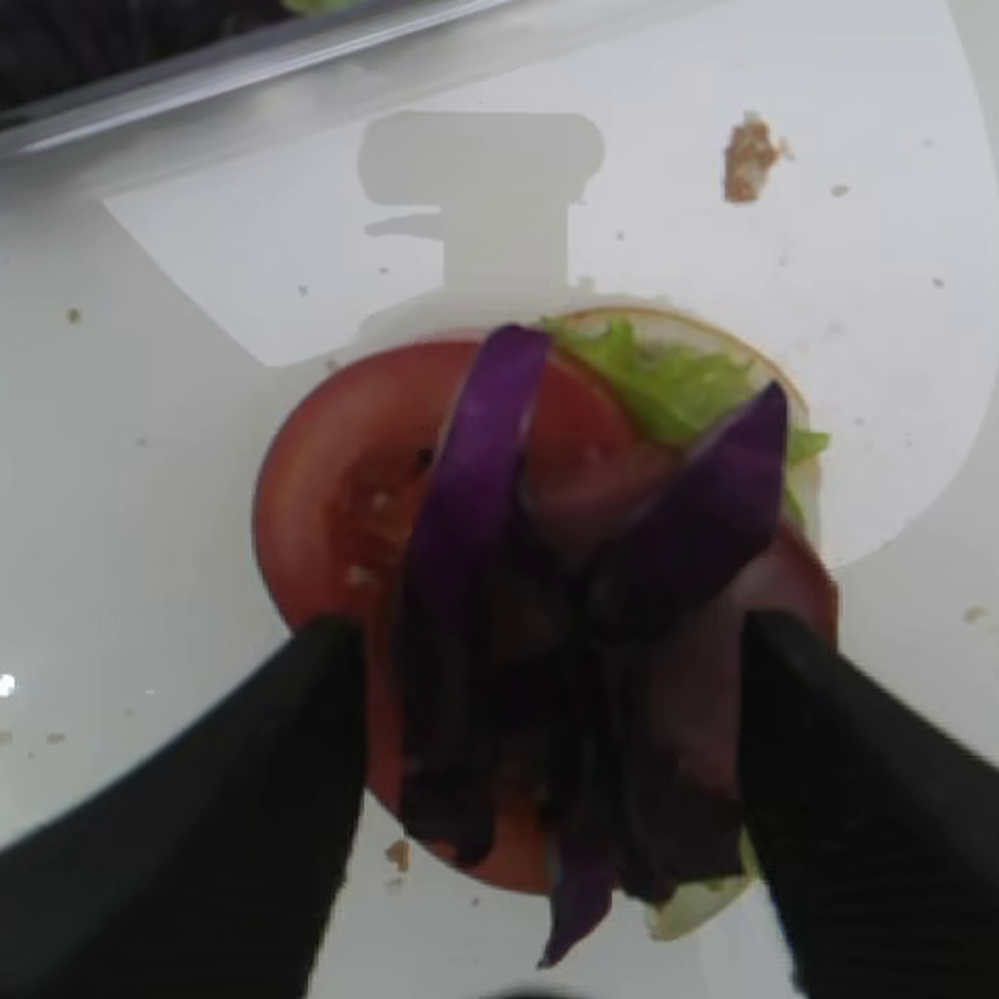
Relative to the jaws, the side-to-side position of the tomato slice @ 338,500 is 32 mm left.
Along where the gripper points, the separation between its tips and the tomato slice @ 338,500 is 35 mm.
